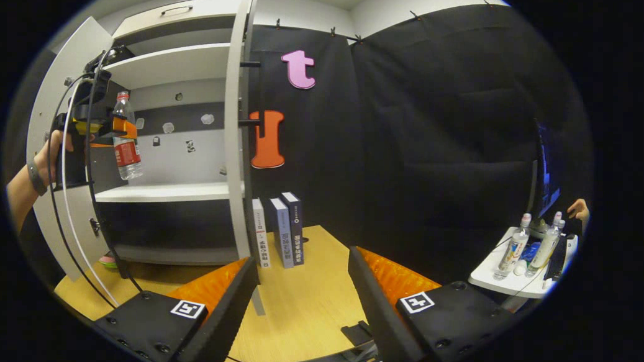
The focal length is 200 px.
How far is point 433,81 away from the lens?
721 mm

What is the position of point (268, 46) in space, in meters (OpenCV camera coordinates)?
(-0.258, -0.818, 0.795)

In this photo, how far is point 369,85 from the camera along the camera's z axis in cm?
102.0

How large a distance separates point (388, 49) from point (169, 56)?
1.082m

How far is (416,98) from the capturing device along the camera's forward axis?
2.710 feet

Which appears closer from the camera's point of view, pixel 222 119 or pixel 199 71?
pixel 199 71

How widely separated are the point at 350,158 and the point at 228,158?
0.932 metres

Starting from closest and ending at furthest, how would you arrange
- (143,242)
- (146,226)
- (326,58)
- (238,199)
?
(238,199) < (143,242) < (146,226) < (326,58)

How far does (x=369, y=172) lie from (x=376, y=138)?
23.0 centimetres

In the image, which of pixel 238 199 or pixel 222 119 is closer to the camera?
pixel 238 199

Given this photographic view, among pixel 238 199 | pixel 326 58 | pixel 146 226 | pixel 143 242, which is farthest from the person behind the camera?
pixel 326 58

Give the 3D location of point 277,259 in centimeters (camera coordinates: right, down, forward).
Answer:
(-17.7, 37.5, 75.4)

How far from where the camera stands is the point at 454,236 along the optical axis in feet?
2.508

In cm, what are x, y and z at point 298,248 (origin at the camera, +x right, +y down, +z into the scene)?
(-8.1, 28.7, 69.2)

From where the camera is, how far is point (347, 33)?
99.3 cm

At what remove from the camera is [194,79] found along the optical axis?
53.1 centimetres

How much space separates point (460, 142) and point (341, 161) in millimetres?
631

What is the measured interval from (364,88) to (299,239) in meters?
0.996

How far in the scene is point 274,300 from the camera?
0.504m

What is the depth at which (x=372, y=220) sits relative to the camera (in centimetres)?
114.6

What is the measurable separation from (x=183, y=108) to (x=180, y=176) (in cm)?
30.2

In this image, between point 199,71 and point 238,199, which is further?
point 199,71

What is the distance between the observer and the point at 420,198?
908 millimetres
